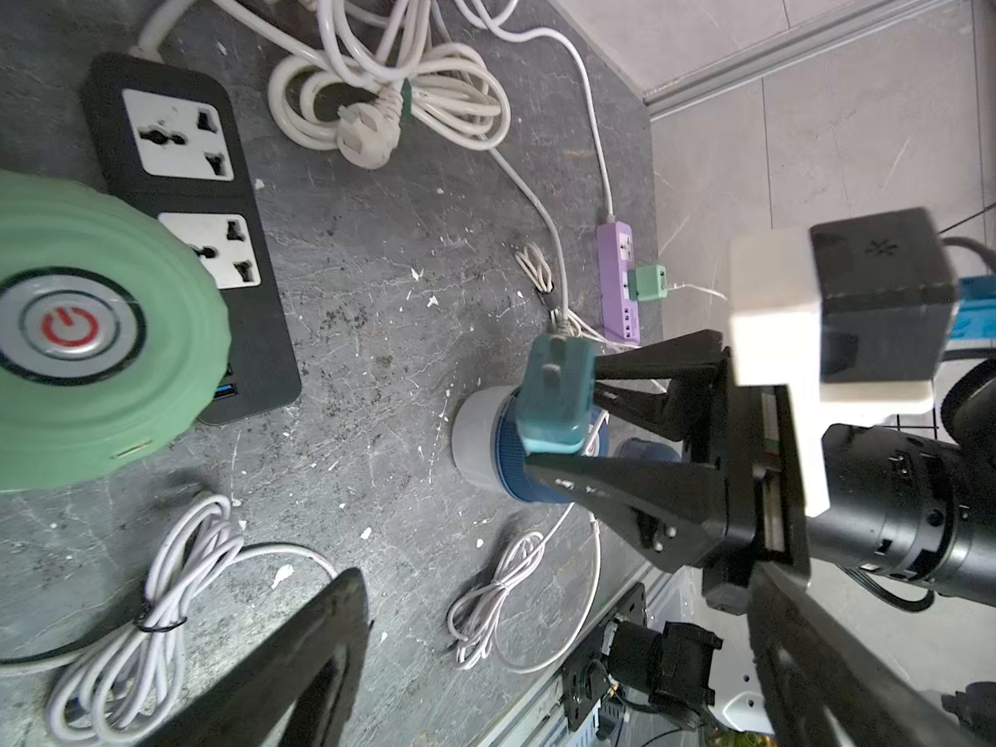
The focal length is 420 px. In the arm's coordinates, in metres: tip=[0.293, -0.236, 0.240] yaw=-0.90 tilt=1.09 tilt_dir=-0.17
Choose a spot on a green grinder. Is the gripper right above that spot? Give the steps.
Green grinder: at (93, 307)
Where the gripper would land: (226, 503)
Error right in the picture ≈ -0.067 m
Error up in the picture ≈ 0.066 m
Picture right, in the arm's axes = (cos(yaw), sin(yaw)) = (cos(-0.90), sin(-0.90)) = (0.622, -0.783)
Picture up, in the arm's axes = (-sin(yaw), cos(yaw)) = (0.783, 0.622)
Move = error right × picture right + error up × picture up = -0.067 × (0.622, -0.783) + 0.066 × (0.783, 0.622) = (0.010, 0.094) m
New position = tip + move = (0.293, -0.236) + (0.010, 0.094) = (0.303, -0.142) m
Distance to move = √(0.010² + 0.094²) = 0.095 m
Lined up (within 0.02 m)? 0.095 ≥ 0.02, so no
